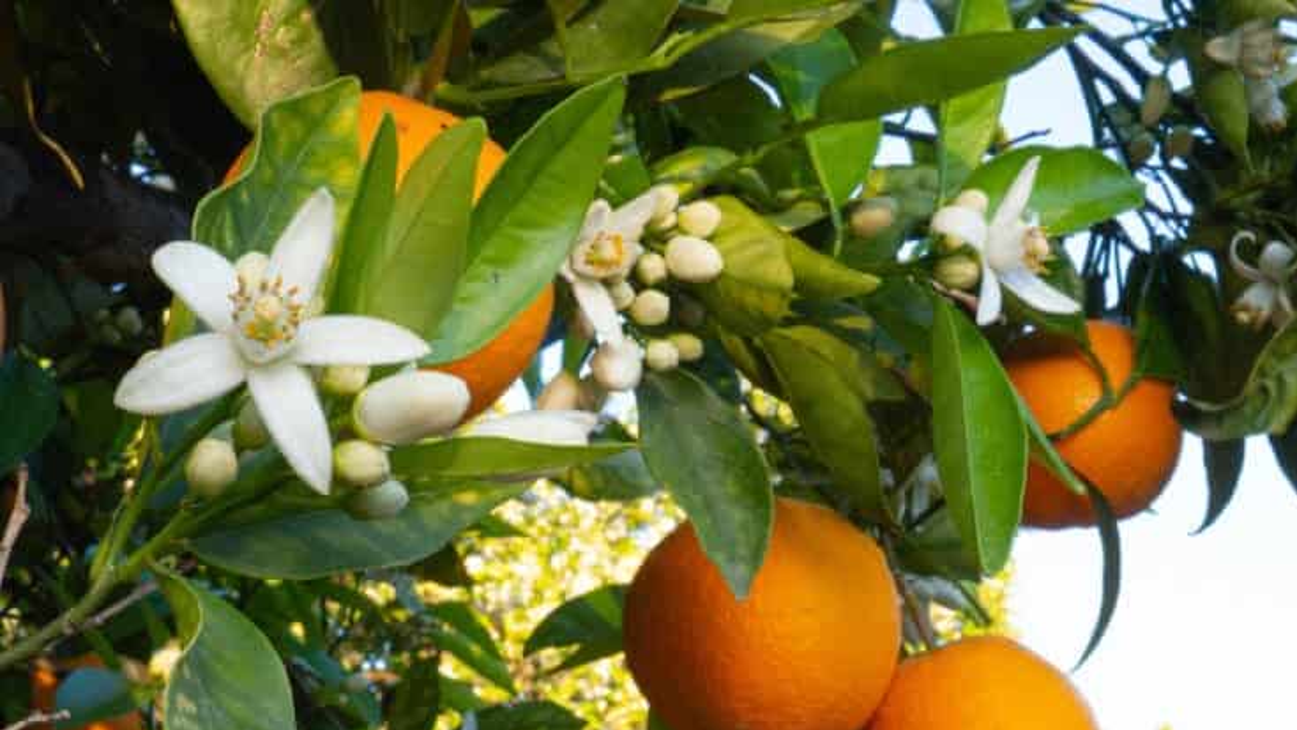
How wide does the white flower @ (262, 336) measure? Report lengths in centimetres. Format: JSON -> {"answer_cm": 6.0}
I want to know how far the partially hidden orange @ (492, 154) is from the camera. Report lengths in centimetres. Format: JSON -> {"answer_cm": 64.8}
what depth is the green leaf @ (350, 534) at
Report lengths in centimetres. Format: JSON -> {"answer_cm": 57.0}
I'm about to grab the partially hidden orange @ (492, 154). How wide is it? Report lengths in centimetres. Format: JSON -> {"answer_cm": 7.5}
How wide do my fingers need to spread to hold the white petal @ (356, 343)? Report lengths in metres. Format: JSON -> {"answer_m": 0.010}
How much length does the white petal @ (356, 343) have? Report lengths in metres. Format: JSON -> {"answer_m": 0.026}
